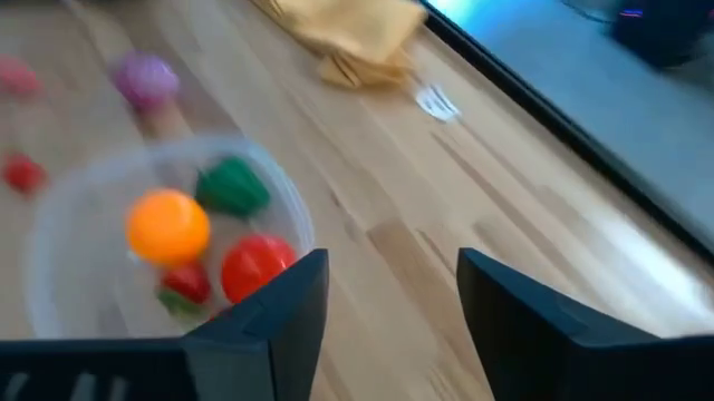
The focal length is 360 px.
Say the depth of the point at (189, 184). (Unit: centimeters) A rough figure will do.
Around 32 centimeters.
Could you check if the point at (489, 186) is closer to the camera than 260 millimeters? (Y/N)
N.
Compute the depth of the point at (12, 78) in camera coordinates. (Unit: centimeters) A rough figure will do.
Around 34 centimeters.
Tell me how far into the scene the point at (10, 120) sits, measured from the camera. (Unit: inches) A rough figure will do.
Around 13 inches.
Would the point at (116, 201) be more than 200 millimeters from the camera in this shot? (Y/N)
Y.
